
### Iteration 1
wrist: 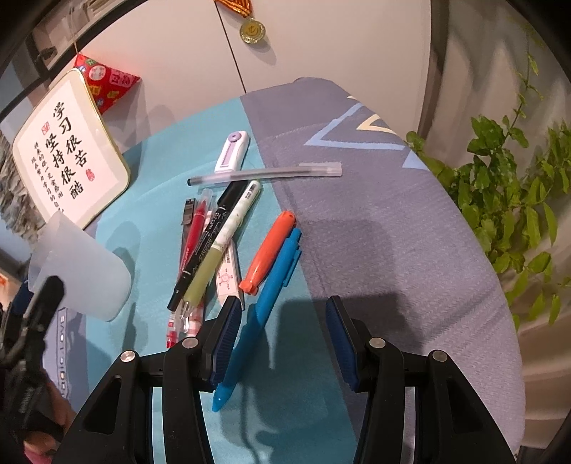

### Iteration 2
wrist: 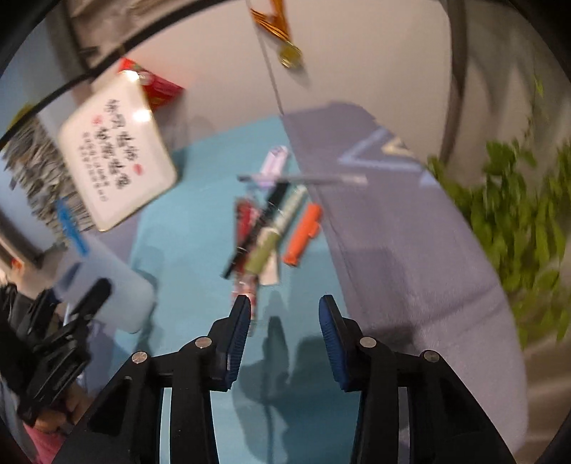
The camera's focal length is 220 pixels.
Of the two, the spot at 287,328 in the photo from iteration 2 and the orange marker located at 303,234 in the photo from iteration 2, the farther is the orange marker located at 303,234 in the photo from iteration 2.

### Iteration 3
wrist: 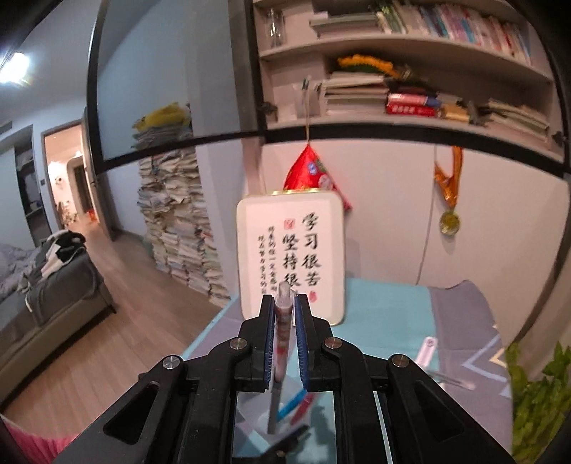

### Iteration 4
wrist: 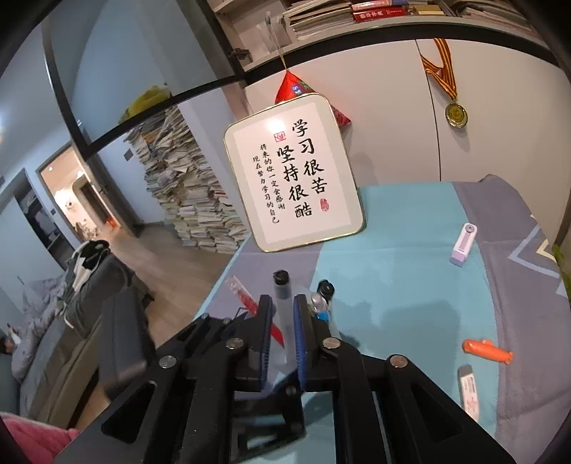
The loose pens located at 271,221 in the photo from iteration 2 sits 20.4 centimetres from the camera.
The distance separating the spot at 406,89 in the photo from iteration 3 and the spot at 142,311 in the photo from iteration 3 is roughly 175.4 centimetres.

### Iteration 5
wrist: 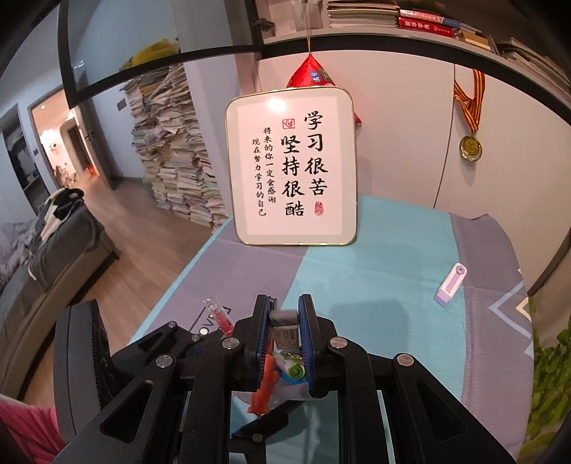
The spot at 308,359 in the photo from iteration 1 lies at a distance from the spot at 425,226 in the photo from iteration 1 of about 13.4 centimetres.
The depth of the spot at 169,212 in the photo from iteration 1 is 21.0 centimetres.
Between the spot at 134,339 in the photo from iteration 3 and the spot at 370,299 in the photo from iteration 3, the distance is 124.3 centimetres.
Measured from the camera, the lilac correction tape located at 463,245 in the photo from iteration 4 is 22.3 centimetres away.
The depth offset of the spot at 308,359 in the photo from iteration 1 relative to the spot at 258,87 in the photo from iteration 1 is -32.1 centimetres.
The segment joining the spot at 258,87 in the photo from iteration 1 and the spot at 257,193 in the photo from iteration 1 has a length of 43.1 centimetres.
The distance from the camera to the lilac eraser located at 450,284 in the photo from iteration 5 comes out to 23.2 centimetres.
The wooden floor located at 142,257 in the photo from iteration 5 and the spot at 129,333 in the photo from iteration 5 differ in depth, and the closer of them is the spot at 129,333 in the photo from iteration 5.
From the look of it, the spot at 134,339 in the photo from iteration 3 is 96.0 centimetres from the camera.
